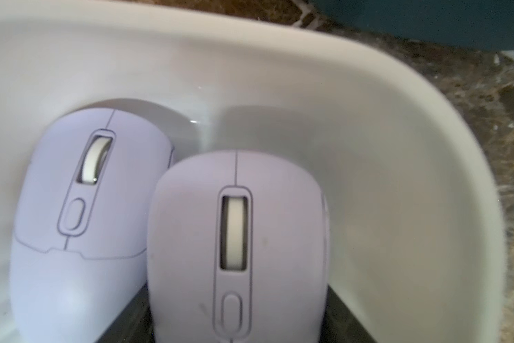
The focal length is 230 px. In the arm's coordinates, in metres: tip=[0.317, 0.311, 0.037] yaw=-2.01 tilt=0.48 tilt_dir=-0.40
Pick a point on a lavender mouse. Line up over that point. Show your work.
Lavender mouse: at (235, 253)
Spot straight below the gripper: (236, 287)
Error right in the image ≈ 0.001 m
Error up in the image ≈ 0.025 m
Image right, in the arm's axes = (cos(yaw), sin(yaw)) = (cos(-2.01), sin(-2.01)) = (-0.425, -0.905)
Image up, in the arm's axes = (-sin(yaw), cos(yaw)) = (0.905, -0.425)
Move = error right × image right + error up × image up = 0.001 × (-0.425, -0.905) + 0.025 × (0.905, -0.425) = (0.022, -0.012) m
New position = tip + move = (0.317, 0.311) + (0.022, -0.012) = (0.339, 0.299) m
Length of the move = √(0.022² + (-0.012)²) = 0.025 m
Lined up before the move (within 0.02 m)? 0.025 ≥ 0.02, so no
